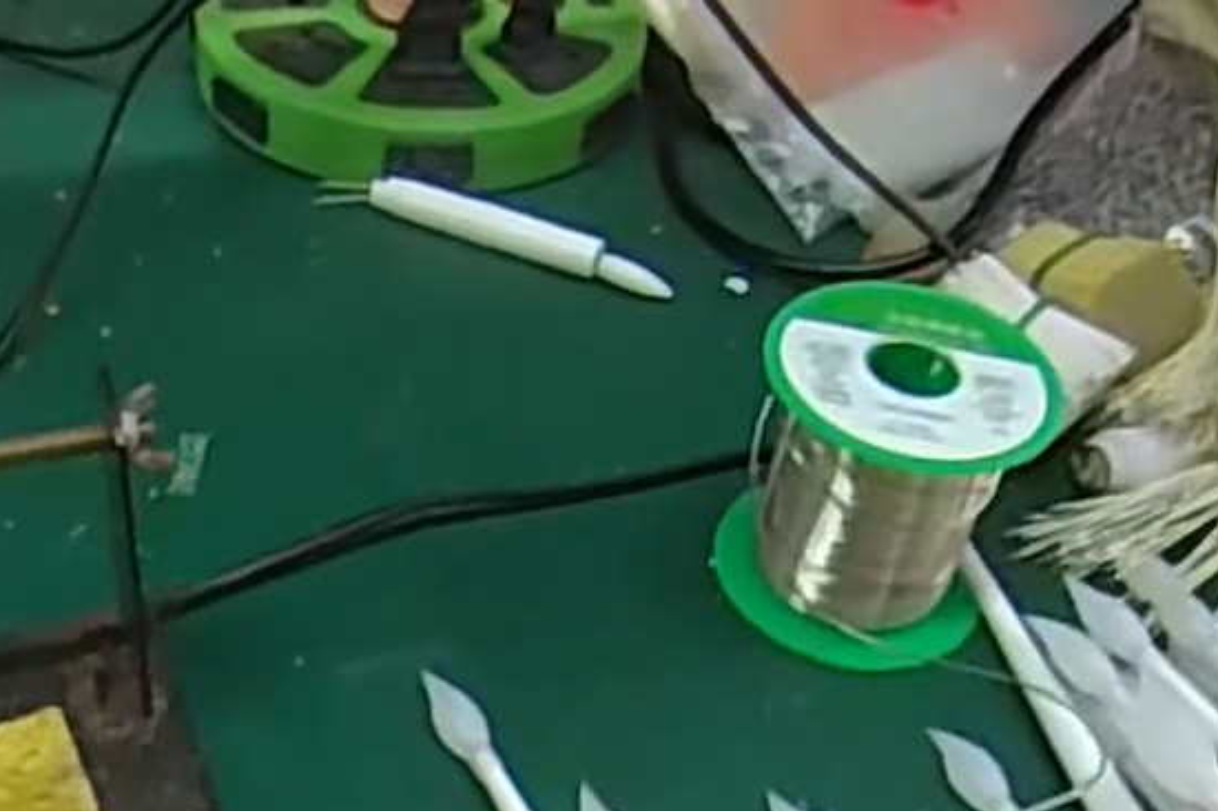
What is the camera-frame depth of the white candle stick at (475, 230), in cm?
52.0
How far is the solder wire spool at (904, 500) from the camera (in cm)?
40.1
